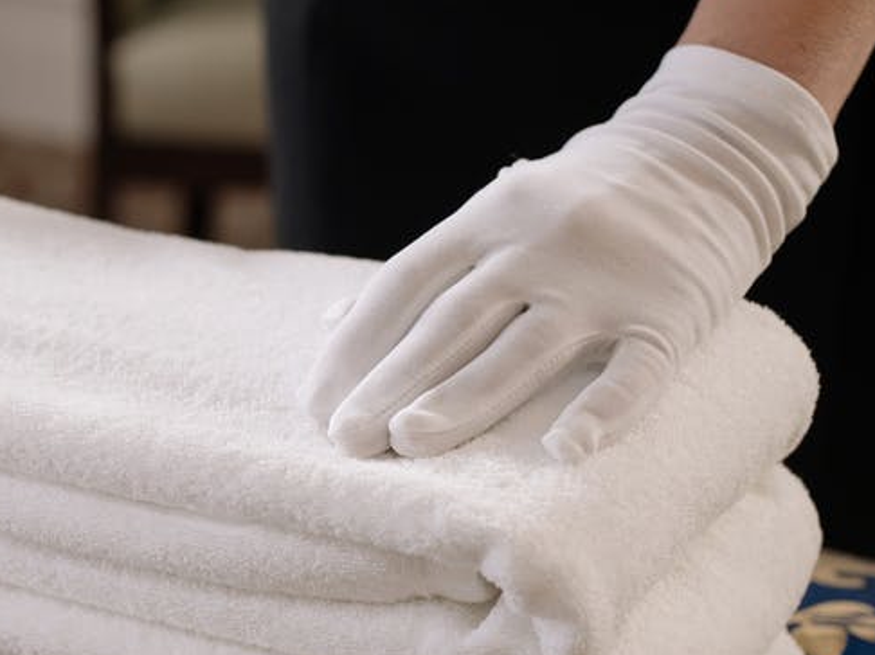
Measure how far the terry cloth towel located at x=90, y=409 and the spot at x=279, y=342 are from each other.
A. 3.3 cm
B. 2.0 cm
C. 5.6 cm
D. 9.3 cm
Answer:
D
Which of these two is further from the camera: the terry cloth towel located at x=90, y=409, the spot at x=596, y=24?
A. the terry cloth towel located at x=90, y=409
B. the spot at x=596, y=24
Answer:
B
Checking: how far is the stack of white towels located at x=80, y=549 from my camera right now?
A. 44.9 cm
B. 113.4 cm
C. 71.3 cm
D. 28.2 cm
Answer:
B
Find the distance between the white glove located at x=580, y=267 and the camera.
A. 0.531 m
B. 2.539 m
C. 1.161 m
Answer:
C
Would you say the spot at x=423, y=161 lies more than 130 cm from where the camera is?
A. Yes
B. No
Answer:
A
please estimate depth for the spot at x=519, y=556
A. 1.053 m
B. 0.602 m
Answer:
A
